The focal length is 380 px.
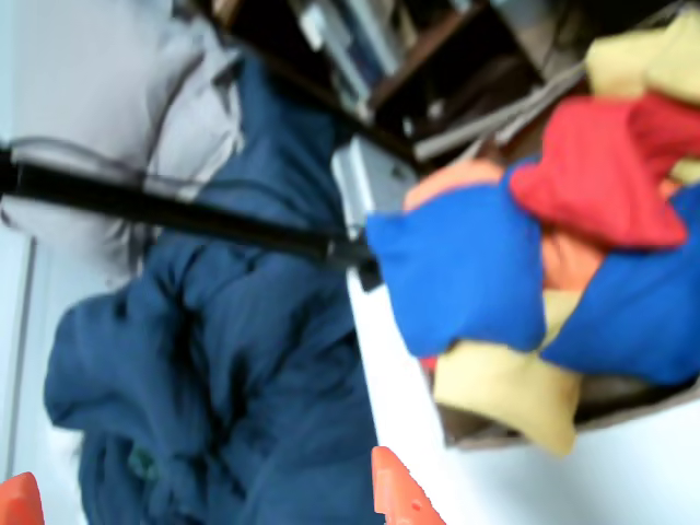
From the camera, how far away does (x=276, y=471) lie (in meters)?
0.417

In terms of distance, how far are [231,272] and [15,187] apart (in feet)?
1.047

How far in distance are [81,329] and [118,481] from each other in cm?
30.9

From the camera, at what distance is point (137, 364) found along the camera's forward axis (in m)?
0.497

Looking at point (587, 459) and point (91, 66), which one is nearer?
point (587, 459)

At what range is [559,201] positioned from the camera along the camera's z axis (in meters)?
0.145

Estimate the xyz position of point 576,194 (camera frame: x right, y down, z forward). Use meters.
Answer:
(0.085, -0.027, 0.141)

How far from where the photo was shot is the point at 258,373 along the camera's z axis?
1.534 feet

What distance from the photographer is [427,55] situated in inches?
24.08

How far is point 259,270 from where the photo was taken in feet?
1.578

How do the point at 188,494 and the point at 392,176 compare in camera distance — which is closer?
the point at 188,494

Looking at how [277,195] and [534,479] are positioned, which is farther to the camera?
[277,195]

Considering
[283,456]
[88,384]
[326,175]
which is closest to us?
[283,456]

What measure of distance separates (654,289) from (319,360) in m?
0.347

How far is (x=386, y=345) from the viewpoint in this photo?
0.951 feet

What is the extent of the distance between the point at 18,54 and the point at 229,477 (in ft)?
2.757

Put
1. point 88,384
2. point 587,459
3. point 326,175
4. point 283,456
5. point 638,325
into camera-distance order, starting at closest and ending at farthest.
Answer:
point 638,325, point 587,459, point 283,456, point 88,384, point 326,175

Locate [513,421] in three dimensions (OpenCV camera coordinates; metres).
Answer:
(0.073, 0.068, 0.168)

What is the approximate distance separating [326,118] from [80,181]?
599 millimetres

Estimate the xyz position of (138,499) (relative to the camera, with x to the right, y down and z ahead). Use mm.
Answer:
(-357, 394, 645)

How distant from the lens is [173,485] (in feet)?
1.532

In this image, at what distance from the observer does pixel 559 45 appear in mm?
584

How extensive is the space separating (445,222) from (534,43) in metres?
0.602
